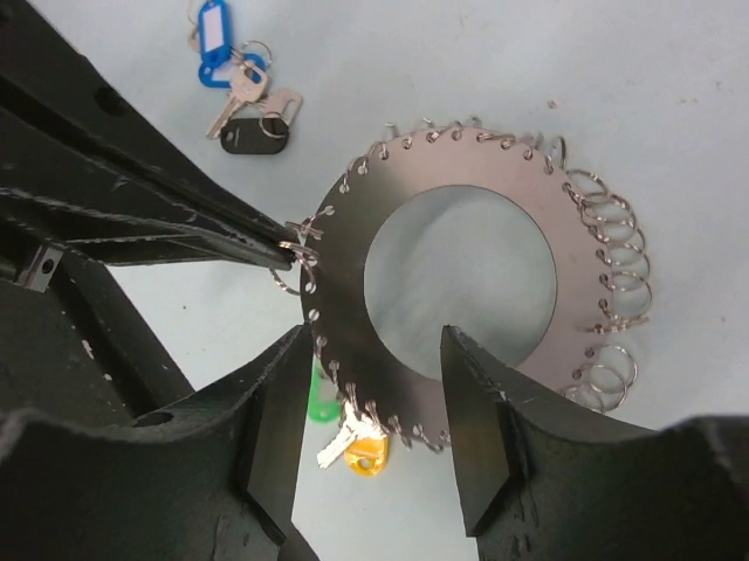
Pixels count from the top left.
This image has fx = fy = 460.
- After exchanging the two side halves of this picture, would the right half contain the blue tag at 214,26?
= yes
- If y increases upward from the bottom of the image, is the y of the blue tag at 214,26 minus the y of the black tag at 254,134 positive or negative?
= positive
